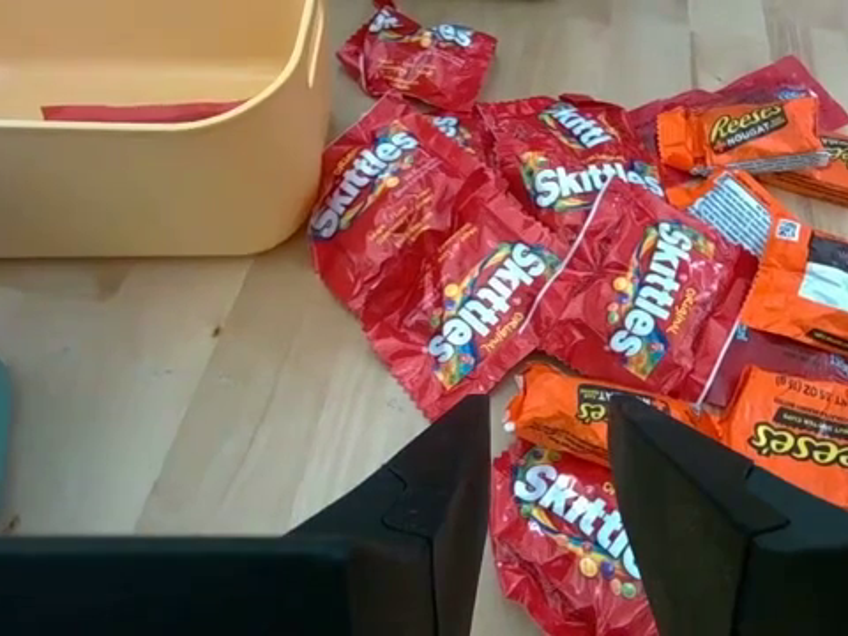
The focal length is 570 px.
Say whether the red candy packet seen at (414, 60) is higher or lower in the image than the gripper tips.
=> The red candy packet seen at (414, 60) is higher in the image.
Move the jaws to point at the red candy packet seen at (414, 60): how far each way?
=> That's 2.3 inches to the left and 3.2 inches up.
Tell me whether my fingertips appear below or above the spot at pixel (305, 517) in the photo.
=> In the photo, the fingertips are above the spot at pixel (305, 517).
